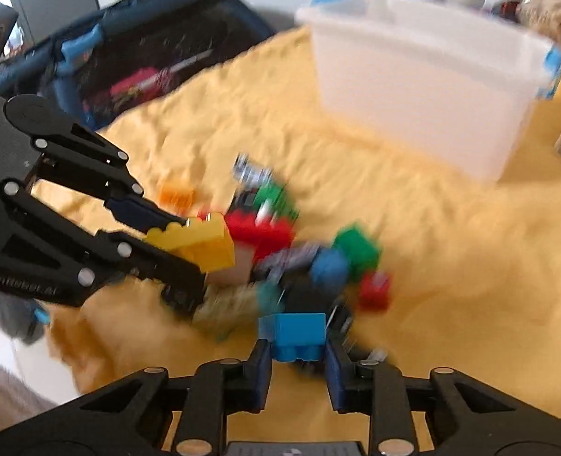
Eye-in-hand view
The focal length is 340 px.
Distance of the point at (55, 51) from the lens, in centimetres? 47.7
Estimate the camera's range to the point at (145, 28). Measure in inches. 22.7
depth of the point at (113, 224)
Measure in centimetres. 32.5
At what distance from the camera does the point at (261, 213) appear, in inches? 10.9
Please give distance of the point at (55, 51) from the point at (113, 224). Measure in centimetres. 44.0
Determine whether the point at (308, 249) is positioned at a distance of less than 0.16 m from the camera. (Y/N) N
